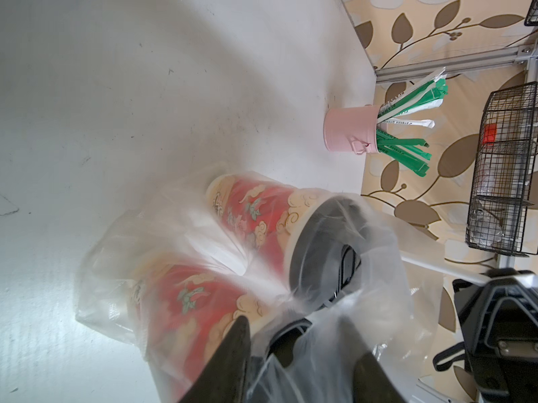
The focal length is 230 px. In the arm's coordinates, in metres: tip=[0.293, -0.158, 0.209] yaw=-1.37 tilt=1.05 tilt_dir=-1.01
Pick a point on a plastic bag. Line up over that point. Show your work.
Plastic bag: pixel (106, 279)
Where the gripper would land: (108, 243)
Gap right in the image ≈ -0.005 m
Gap up in the image ≈ -0.029 m
Image right, in the arm's axes = (cos(yaw), sin(yaw)) = (cos(-1.37), sin(-1.37)) = (0.199, -0.980)
Image up, in the arm's axes = (-sin(yaw), cos(yaw)) = (0.980, 0.199)
Move = gap right * image right + gap up * image up = -0.005 * (0.199, -0.980) + (-0.029) * (0.980, 0.199) = (-0.029, -0.001) m
Goal = tip + move = (0.293, -0.158) + (-0.029, -0.001) = (0.264, -0.159) m
Length of the move = sqrt((-0.029)^2 + (-0.001)^2) = 0.029 m
Already lined up (within 0.02 m)? 0.029 >= 0.02, so no
